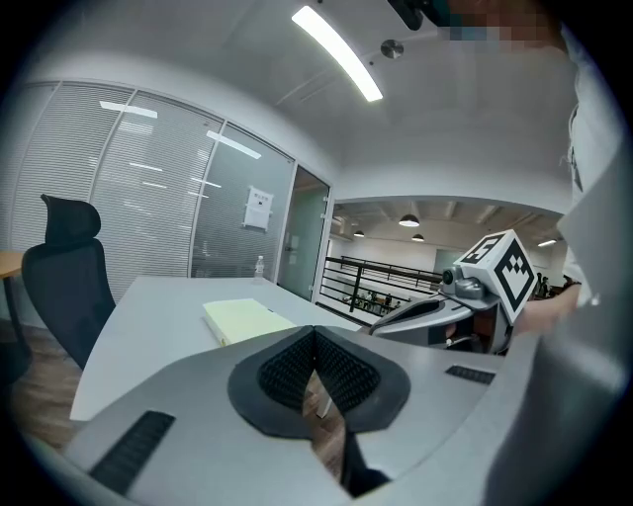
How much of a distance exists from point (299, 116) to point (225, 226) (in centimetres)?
174.3

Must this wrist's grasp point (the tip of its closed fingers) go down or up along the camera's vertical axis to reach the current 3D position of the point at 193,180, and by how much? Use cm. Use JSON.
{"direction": "up", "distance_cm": 66.7}

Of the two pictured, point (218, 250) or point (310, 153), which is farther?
point (310, 153)

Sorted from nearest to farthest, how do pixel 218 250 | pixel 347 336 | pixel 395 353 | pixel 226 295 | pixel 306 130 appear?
pixel 395 353, pixel 347 336, pixel 226 295, pixel 218 250, pixel 306 130

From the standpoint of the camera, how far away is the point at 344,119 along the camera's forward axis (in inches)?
82.25

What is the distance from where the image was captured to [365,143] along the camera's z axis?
2.096m

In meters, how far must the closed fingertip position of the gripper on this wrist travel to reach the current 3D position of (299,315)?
0.553

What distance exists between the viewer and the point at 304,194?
201.3 cm

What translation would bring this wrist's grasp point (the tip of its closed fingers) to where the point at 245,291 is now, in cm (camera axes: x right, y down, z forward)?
(-38.1, 14.8, 65.4)

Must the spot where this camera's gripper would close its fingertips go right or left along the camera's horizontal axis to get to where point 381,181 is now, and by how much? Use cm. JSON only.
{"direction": "right", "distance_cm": 96.4}

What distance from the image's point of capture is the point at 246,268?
57.69 inches

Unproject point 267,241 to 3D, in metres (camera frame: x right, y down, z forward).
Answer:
(-0.513, -0.140, 1.605)

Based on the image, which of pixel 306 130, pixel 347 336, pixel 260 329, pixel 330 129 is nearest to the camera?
pixel 347 336

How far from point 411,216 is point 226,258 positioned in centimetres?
330.3

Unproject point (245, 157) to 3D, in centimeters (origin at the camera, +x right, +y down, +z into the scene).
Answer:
(-67.2, -95.7, 124.8)

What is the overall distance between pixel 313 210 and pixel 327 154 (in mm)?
939

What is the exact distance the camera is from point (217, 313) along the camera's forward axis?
1.276ft

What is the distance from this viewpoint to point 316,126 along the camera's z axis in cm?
181.0

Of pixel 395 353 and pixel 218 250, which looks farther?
pixel 218 250

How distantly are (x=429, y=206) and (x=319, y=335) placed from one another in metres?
4.294

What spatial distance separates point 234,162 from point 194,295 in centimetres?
125.0

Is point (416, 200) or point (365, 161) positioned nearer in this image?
point (416, 200)

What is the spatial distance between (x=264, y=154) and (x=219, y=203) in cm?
72.1

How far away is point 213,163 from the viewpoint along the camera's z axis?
1048 mm

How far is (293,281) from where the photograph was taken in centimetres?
214.7

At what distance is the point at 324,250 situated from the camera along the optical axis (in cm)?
233.4

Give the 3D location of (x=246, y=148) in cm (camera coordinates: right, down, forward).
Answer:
(-66.7, -105.3, 122.9)
